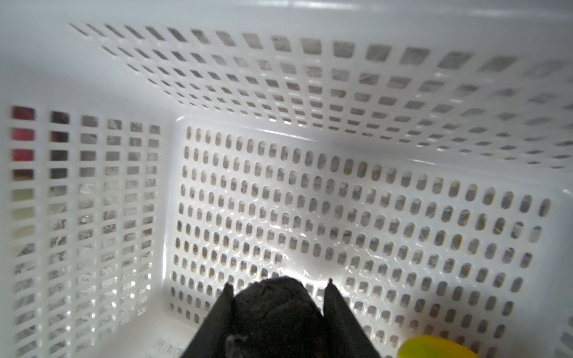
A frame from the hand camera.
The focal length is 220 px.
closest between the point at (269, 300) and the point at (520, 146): the point at (269, 300)
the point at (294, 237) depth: 17.3 cm
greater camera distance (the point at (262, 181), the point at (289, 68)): the point at (262, 181)
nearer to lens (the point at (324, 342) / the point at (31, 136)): the point at (324, 342)
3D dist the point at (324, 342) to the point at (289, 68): 9.0 cm
